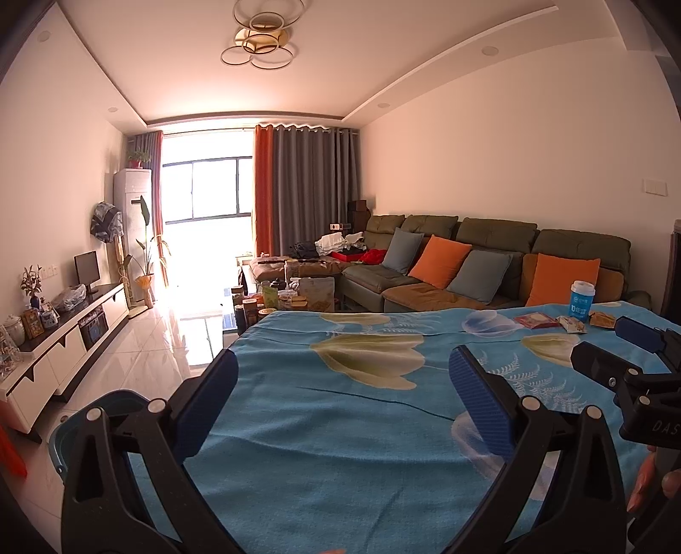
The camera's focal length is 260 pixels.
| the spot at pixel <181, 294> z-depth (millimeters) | 2909 |
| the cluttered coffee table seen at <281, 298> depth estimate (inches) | 47 |
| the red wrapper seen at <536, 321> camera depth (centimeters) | 38 |
